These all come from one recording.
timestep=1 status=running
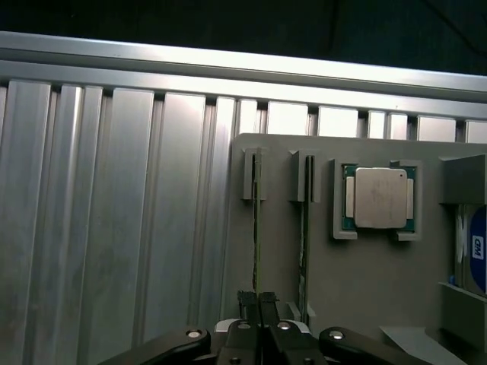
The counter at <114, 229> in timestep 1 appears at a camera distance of 22.4 centimeters.
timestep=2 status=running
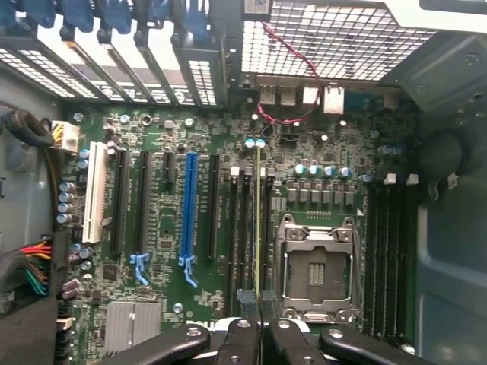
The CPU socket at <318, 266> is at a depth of 26.7 centimeters.
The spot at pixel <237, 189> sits 26.8 centimeters from the camera.
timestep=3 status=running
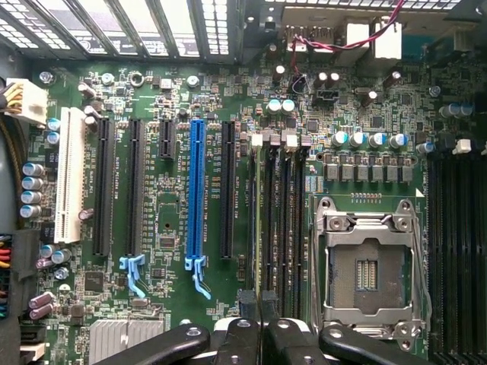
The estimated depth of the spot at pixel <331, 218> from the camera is 20.1 centimeters.
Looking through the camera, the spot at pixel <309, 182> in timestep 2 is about 27.3 centimeters away.
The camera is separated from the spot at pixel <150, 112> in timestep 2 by 27.3 centimeters.
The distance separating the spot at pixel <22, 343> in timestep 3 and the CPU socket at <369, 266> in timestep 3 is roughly 23.4 centimeters.
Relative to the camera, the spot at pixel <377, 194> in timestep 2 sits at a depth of 27.3 centimeters.
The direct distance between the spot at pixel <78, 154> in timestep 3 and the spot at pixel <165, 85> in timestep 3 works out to 7.4 centimeters.
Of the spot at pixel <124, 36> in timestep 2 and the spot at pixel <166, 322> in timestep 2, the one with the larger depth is the spot at pixel <166, 322> in timestep 2.
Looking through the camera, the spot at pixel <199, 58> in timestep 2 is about 17.6 centimeters away.
